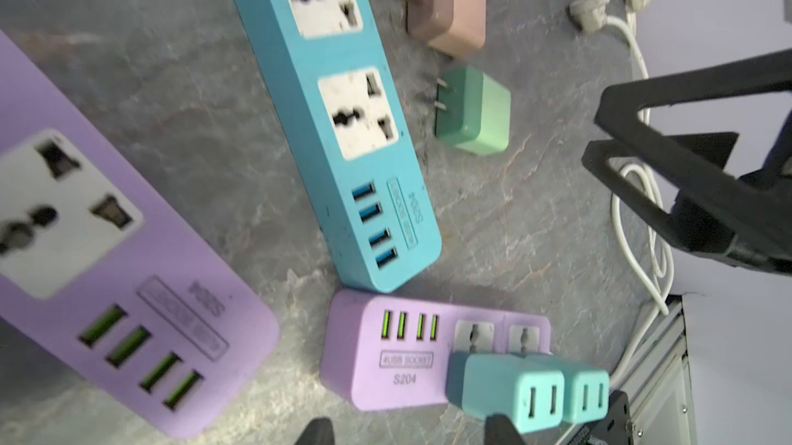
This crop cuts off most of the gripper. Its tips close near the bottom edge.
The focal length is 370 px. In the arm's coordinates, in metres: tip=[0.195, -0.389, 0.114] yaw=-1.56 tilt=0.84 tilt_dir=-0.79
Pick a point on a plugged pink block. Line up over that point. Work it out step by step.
Plugged pink block: at (382, 370)
Going straight down, the gripper lands at: (263, 360)
Gap right in the picture ≈ 0.045 m
Gap up in the picture ≈ -0.005 m
Picture right, in the arm's axes = (cos(yaw), sin(yaw)) = (cos(-1.56), sin(-1.56)) = (0.011, -1.000)
Picture up, in the arm's axes = (-sin(yaw), cos(yaw)) = (1.000, 0.011)
Move = gap right * picture right + gap up * picture up = 0.045 * (0.011, -1.000) + (-0.005) * (1.000, 0.011) = (-0.005, -0.045) m
New position = tip + move = (0.195, -0.389) + (-0.005, -0.045) = (0.190, -0.434) m
Distance to move = sqrt((-0.005)^2 + (-0.045)^2) = 0.045 m
Lined up already (within 0.02 m)? 0.045 >= 0.02, so no
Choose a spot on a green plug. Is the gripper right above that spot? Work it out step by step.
Green plug: at (474, 100)
Going straight down, the gripper lands at: (263, 360)
Gap right in the picture ≈ 0.110 m
Gap up in the picture ≈ 0.132 m
Picture right, in the arm's axes = (cos(yaw), sin(yaw)) = (cos(-1.56), sin(-1.56)) = (0.011, -1.000)
Picture up, in the arm's axes = (-sin(yaw), cos(yaw)) = (1.000, 0.011)
Move = gap right * picture right + gap up * picture up = 0.110 * (0.011, -1.000) + 0.132 * (1.000, 0.011) = (0.133, -0.109) m
New position = tip + move = (0.195, -0.389) + (0.133, -0.109) = (0.328, -0.498) m
Distance to move = sqrt(0.133^2 + (-0.109)^2) = 0.172 m
Lined up (within 0.02 m)? 0.172 >= 0.02, so no
